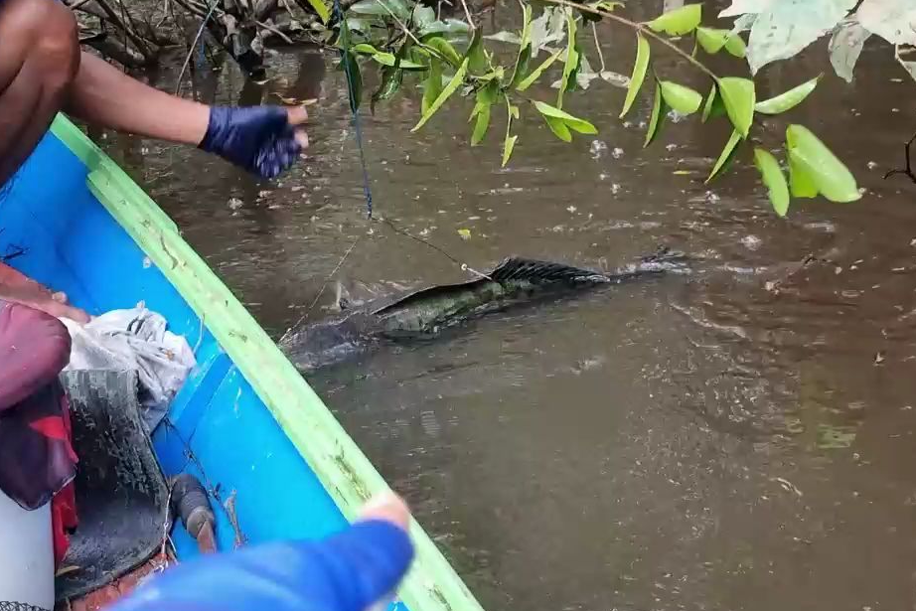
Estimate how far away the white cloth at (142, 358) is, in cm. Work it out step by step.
Edges: (62, 321), (170, 405)
Real size ~ 22.3 cm
Size in pixels = sqrt((170 - 62)**2 + (405 - 321)**2) = 137 px
Focal length ~ 1210 px
Depth = focal length * real size / size in pixels = 1210 * 22.3 / 137 = 197.0 cm
